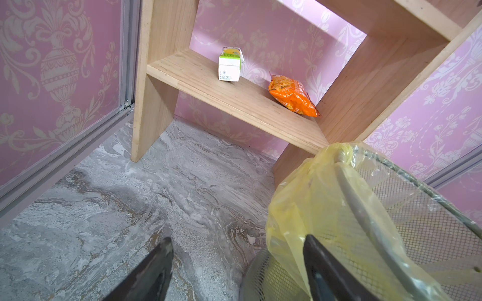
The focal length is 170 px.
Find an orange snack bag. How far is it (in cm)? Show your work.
Location: (285, 88)
Opposite edges: (287, 108), (302, 85)
Apparent span = √((302 - 287)² + (108 - 85)²) = 27 px
True span ≈ 6.6 cm
Distance = focal length × true span / apparent span = 170 × 6.6 / 27 = 41.6 cm
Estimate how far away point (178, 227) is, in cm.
32.5
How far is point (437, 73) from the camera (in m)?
0.49
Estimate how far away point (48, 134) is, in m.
0.34
